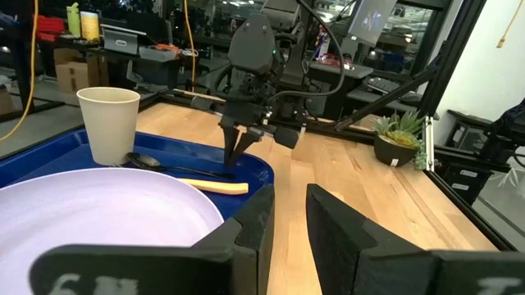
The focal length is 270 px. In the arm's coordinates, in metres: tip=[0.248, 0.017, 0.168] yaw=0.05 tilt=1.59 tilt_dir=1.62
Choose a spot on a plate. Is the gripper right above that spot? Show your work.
Plate: pixel (98, 213)
Going straight down, the gripper lands: below the picture
Offset right in the picture ~ -0.184 m
Offset up in the picture ~ 0.180 m
Picture right, in the arm's axes = (cos(yaw), sin(yaw)) = (cos(0.05), sin(0.05)) = (0.999, 0.050)
Picture up, in the arm's axes = (-sin(yaw), cos(yaw)) = (-0.050, 0.999)
Move = offset right * picture right + offset up * picture up = -0.184 * (0.999, 0.050) + 0.180 * (-0.050, 0.999) = (-0.193, 0.171) m
Target = tip + move = (0.248, 0.017) + (-0.193, 0.171) = (0.055, 0.188) m
Length of the move = sqrt((-0.193)**2 + 0.171**2) = 0.258 m
Lined up (within 0.02 m)? 0.258 >= 0.02, so no
